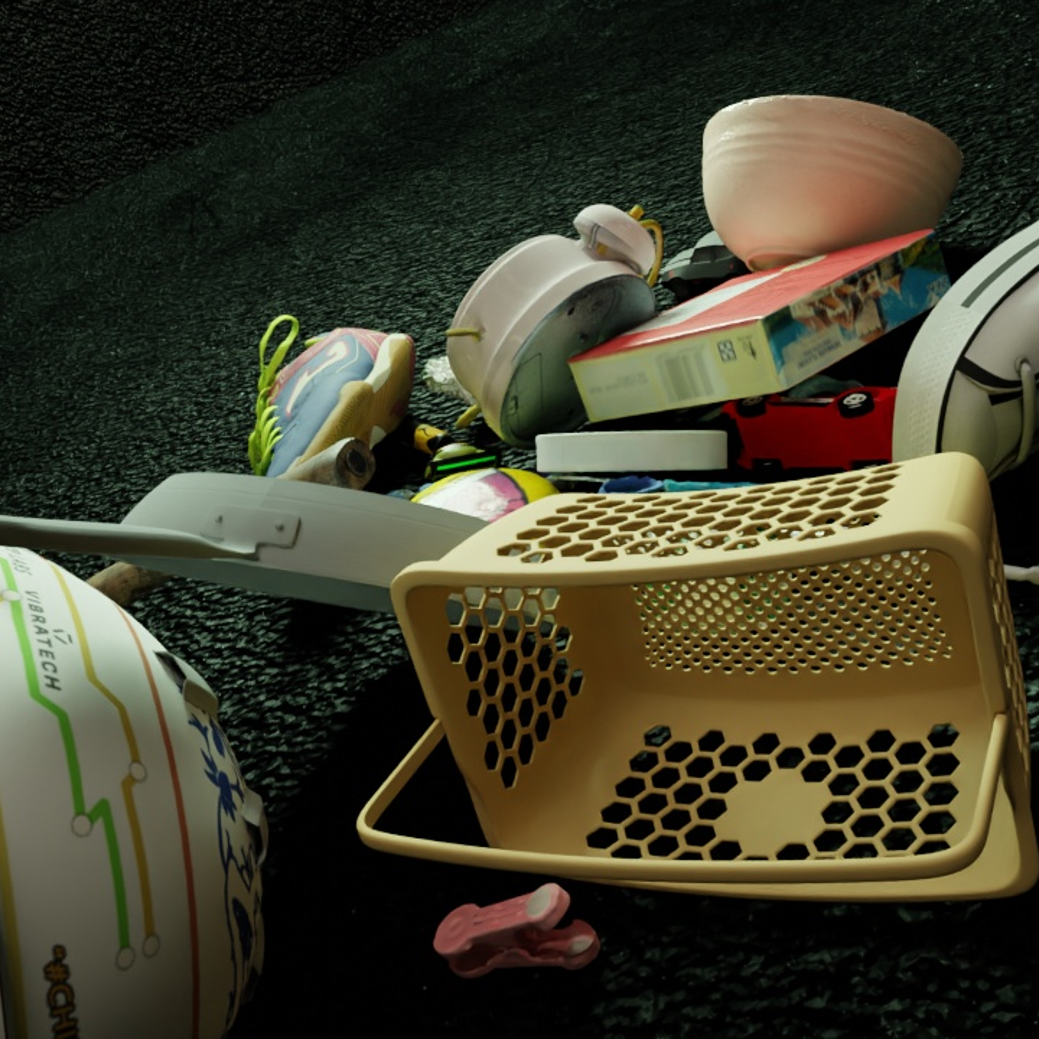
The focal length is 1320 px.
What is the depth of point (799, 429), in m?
0.62
